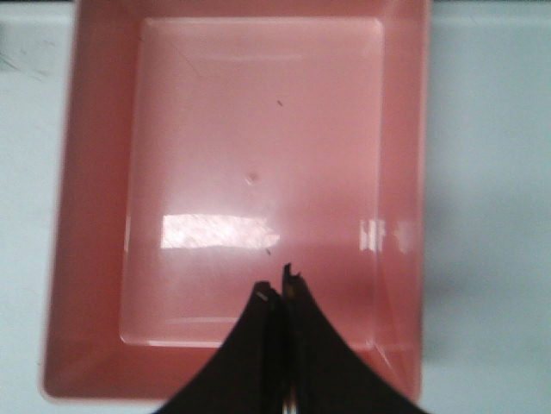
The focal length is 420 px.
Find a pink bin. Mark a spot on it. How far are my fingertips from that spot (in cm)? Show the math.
Where the fingertips would meet: pixel (283, 313), depth ~ 11.7 cm
Pink bin: pixel (245, 134), depth ~ 37.7 cm
Forward = object depth - fingertip depth = 37.7 - 11.7 = 26.0 cm
Right of the fingertips ~ -2.7 cm
Down from the fingertips ~ -8.8 cm
Distance = sqrt(forward**2 + right**2 + down**2) = sqrt(26.0**2 + (-2.7)**2 + (-8.8)**2) = 27.6 cm
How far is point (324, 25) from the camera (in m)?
0.381
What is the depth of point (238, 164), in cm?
37.6
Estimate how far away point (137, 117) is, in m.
0.382
